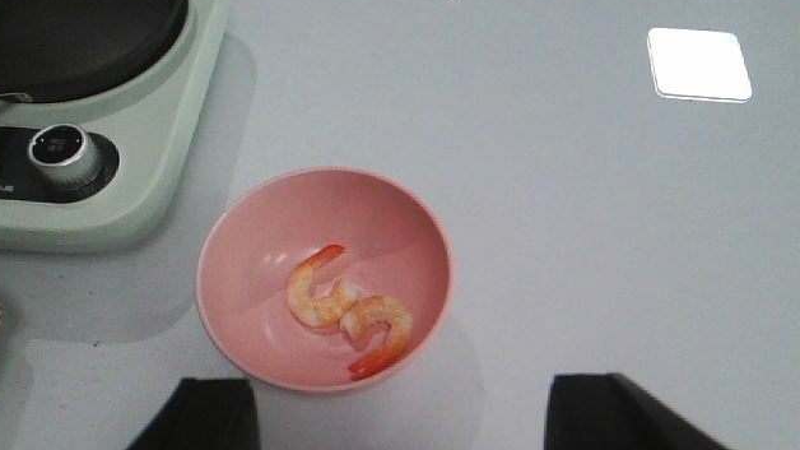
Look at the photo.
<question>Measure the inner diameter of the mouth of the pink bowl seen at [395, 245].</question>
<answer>5.0 in</answer>
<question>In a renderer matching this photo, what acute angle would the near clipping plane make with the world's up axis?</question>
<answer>57°</answer>
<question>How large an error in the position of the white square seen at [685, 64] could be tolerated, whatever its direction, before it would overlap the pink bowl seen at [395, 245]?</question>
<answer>9.7 in</answer>
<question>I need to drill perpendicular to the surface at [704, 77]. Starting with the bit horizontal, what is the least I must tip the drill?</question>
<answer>89°</answer>
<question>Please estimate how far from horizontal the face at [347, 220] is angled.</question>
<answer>62°</answer>
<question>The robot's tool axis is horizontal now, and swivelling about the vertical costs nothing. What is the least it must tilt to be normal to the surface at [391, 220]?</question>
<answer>25°</answer>
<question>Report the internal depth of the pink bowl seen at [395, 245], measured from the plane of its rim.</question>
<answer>2.1 in</answer>
